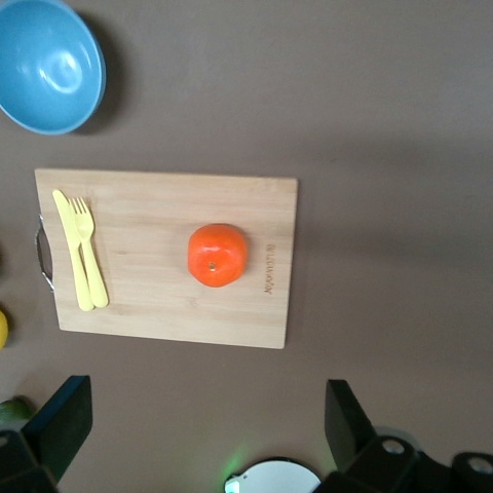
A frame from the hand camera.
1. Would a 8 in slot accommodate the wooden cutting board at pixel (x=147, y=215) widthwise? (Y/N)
N
